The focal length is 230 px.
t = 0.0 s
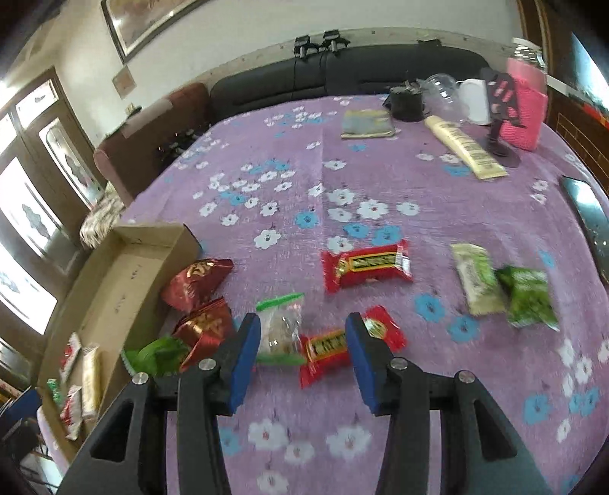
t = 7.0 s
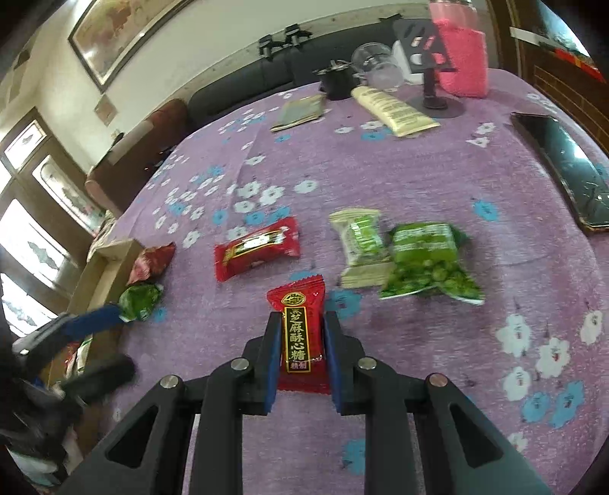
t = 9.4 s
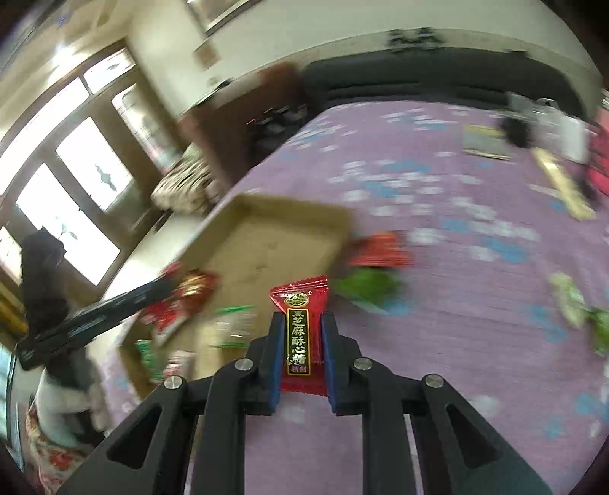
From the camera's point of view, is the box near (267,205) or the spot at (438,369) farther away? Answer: the box near (267,205)
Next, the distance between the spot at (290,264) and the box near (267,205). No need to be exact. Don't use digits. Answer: one hundred six millimetres
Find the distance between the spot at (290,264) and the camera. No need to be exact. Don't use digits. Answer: two hundred sixty-five millimetres
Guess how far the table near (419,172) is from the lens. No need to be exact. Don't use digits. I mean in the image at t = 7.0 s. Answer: one hundred sixty-four millimetres
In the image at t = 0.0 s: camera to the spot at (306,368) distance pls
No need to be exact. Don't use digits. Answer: one hundred twenty-nine millimetres
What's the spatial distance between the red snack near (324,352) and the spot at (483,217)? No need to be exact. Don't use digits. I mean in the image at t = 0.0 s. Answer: one hundred eighty-six millimetres
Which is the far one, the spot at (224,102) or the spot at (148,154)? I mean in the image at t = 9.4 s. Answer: the spot at (148,154)
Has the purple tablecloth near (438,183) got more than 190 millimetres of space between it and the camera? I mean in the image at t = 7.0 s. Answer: no
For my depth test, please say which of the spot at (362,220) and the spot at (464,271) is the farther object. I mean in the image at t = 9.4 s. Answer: the spot at (362,220)
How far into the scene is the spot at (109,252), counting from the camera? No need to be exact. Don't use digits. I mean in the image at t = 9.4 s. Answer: two thousand two hundred twelve millimetres
